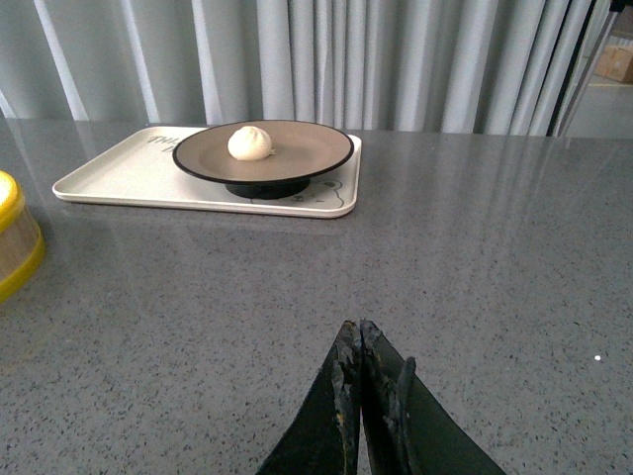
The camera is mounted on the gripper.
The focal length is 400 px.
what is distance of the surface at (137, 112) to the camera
roughly 80.9 cm
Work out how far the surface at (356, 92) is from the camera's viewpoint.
roughly 68.6 cm
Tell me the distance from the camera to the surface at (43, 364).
roughly 27.3 cm
